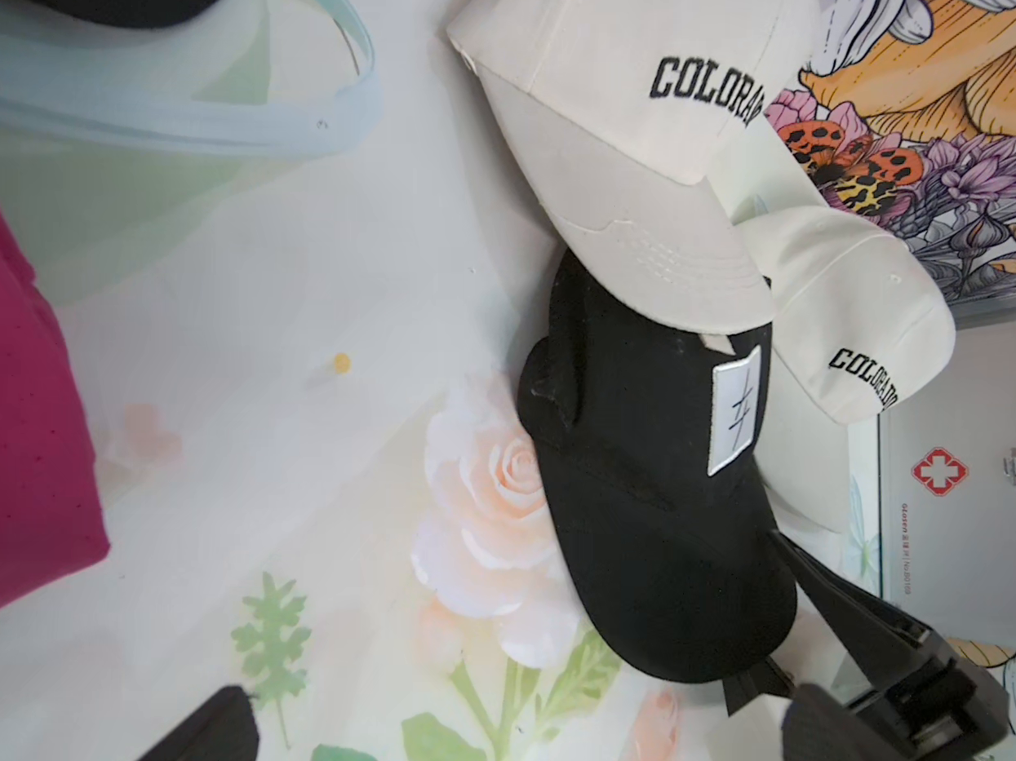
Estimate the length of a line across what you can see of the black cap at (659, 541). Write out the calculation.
True size ≈ 16.3 cm
Opposite edges: (638, 314), (673, 680)
Size in the image = √((673 - 638)² + (680 - 314)²) = 368 px
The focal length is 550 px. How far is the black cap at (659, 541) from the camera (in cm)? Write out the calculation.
Depth = focal length · true size / size in the image = 550 · 16.3 / 368 = 24.4 cm
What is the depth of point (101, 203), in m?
0.148
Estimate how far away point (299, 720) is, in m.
0.167
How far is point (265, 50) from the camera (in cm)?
18.2
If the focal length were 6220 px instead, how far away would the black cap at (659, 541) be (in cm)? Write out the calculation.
Depth = focal length · true size / size in the image = 6220 · 16.3 / 368 = 275.5 cm
